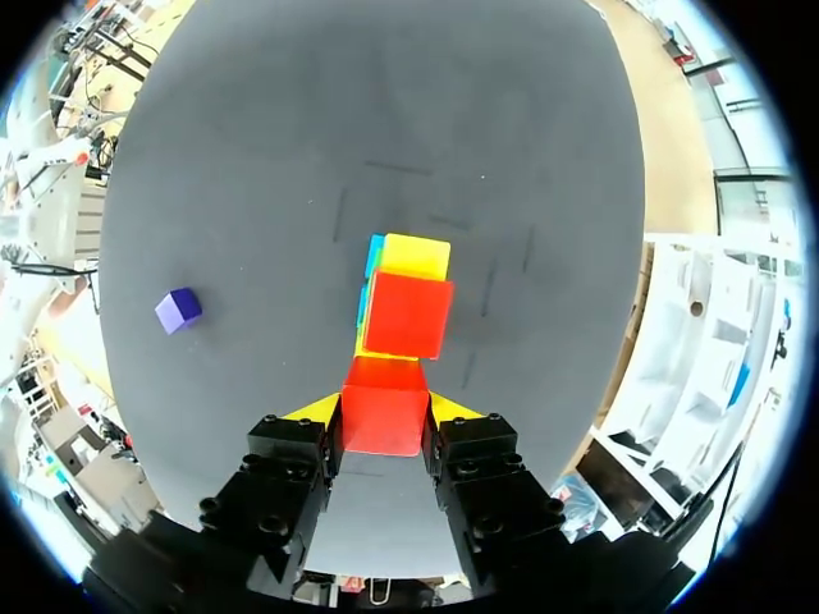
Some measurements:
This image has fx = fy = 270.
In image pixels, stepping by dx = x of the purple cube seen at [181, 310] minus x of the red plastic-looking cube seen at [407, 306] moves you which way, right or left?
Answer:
Left
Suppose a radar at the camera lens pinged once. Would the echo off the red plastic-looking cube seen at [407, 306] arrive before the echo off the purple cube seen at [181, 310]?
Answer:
Yes
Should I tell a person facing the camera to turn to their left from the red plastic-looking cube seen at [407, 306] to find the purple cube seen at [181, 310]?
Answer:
No
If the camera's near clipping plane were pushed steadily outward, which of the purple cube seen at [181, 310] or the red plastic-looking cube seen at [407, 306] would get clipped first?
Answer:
The red plastic-looking cube
